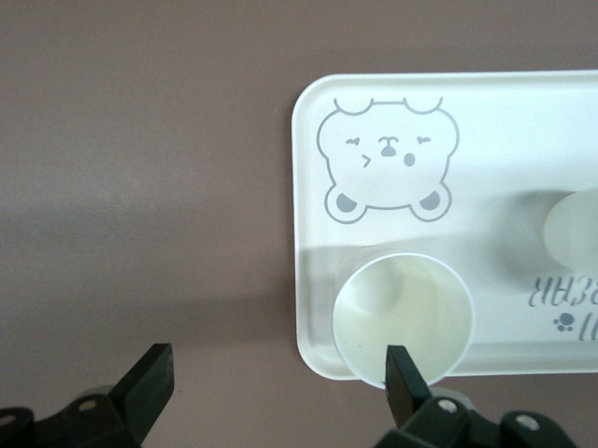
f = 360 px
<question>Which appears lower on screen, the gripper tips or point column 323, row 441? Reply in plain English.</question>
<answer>Point column 323, row 441 is lower in the image.</answer>
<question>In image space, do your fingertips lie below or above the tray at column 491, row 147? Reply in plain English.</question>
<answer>In the image, the fingertips are below the tray at column 491, row 147.</answer>
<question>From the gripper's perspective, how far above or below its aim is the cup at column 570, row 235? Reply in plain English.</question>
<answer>Jog 5.0 cm up.</answer>
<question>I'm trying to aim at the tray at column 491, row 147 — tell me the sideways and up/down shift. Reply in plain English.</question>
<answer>About 14.9 cm to the right and 11.3 cm up.</answer>
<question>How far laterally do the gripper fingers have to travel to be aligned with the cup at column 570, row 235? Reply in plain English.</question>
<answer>19.3 cm to the right to line up with the cup at column 570, row 235.</answer>
